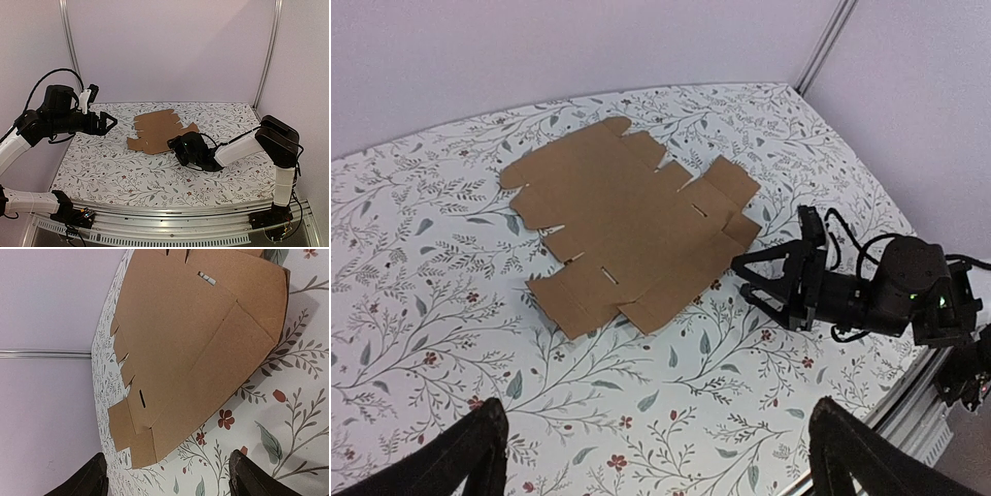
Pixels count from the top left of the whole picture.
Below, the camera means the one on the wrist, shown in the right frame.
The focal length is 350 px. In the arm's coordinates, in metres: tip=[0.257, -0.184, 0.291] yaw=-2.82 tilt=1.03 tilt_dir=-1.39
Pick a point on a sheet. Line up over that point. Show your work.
Sheet: pixel (661, 454)
Going straight down, the gripper lands at: (593, 437)
Offset right in the picture ≈ 0.073 m
Offset up in the picture ≈ -0.015 m
Picture right, in the arm's axes = (cos(yaw), sin(yaw)) = (cos(-2.82), sin(-2.82)) = (-0.949, -0.316)
Picture up, in the arm's axes = (-sin(yaw), cos(yaw)) = (0.316, -0.949)
Move = offset right × picture right + offset up × picture up = 0.073 × (-0.949, -0.316) + (-0.015) × (0.316, -0.949) = (-0.074, -0.009) m
New position = tip + move = (0.257, -0.184) + (-0.074, -0.009) = (0.183, -0.193) m
Length of the move = √((-0.074)² + (-0.009)²) = 0.075 m
Lined up to begin with (within 0.02 m)? 0.075 ≥ 0.02, so no
